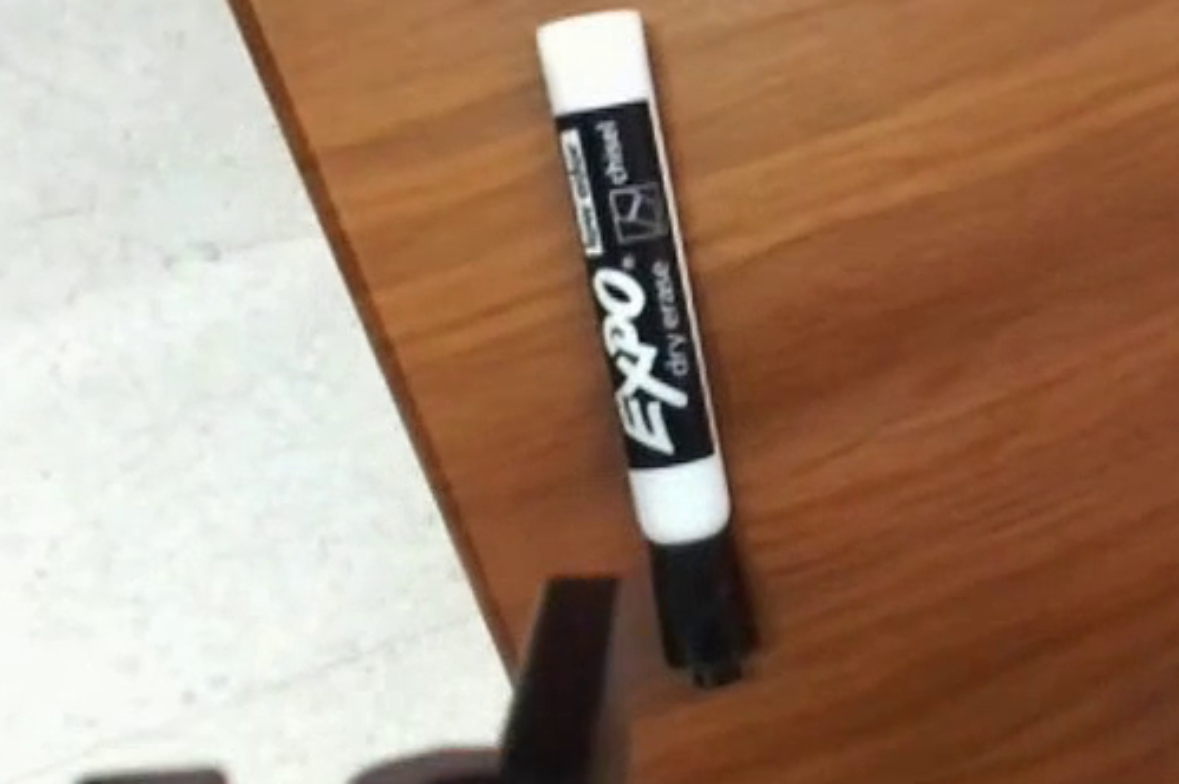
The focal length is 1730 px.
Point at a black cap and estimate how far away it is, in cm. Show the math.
Position in the image: (700, 584)
Edges: (690, 544), (720, 685)
Apparent span = sqrt((720 - 690)^2 + (685 - 544)^2) = 144 px
Actual span ≈ 2.7 cm
Depth = focal length * actual span / apparent span = 1730 * 2.7 / 144 = 32.4 cm
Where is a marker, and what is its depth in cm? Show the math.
Position in the image: (596, 64)
Edges: (586, 14), (725, 680)
Apparent span = sqrt((725 - 586)^2 + (680 - 14)^2) = 680 px
Actual span ≈ 11.7 cm
Depth = focal length * actual span / apparent span = 1730 * 11.7 / 680 = 29.8 cm
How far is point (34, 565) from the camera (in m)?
1.09
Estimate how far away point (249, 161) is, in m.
1.04
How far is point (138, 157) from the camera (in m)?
1.04
